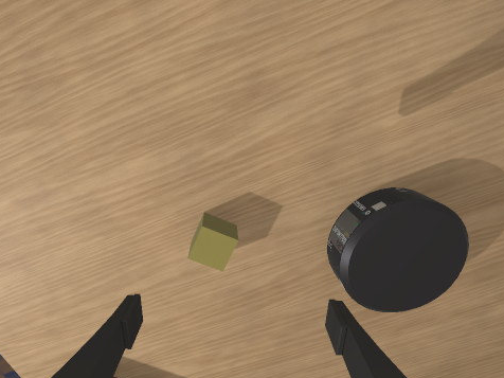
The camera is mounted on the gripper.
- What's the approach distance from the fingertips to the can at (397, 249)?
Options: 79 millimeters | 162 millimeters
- 79 millimeters
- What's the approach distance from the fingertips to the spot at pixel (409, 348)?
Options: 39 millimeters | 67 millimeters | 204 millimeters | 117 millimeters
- 117 millimeters
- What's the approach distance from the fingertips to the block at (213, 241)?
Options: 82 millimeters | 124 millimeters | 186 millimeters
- 82 millimeters
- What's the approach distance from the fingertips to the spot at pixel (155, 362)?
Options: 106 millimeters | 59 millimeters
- 106 millimeters
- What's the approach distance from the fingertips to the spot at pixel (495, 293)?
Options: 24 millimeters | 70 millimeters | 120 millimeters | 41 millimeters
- 120 millimeters
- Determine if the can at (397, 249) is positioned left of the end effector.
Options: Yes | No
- No
